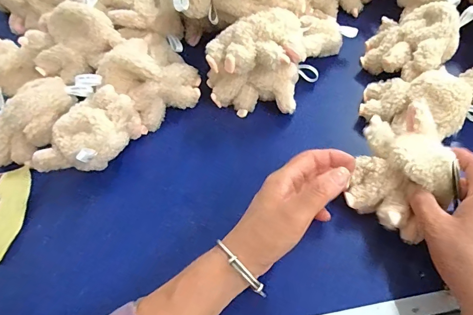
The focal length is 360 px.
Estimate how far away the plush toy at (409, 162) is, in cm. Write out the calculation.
Edges: (414, 100), (414, 244)
True size ~ 14.6 cm
Apparent size = 244 - 100 = 144 px
Depth = focal length * true size / apparent size = 360 * 14.6 / 144 = 36.5 cm
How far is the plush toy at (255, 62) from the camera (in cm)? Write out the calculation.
Edges: (244, 16), (244, 117)
True size ~ 12.9 cm
Apparent size = 117 - 16 = 101 px
Depth = focal length * true size / apparent size = 360 * 12.9 / 101 = 46.0 cm
